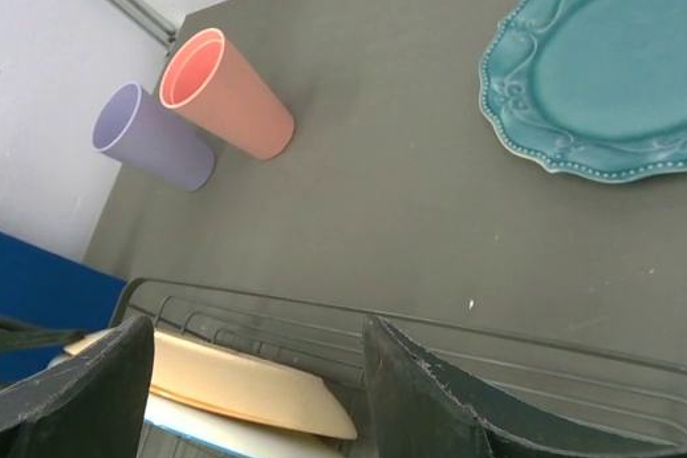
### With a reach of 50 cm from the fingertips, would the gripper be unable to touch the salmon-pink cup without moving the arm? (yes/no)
no

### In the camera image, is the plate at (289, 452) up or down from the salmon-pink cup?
down

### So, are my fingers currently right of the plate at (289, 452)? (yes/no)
no

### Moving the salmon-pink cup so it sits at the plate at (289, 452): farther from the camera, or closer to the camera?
closer

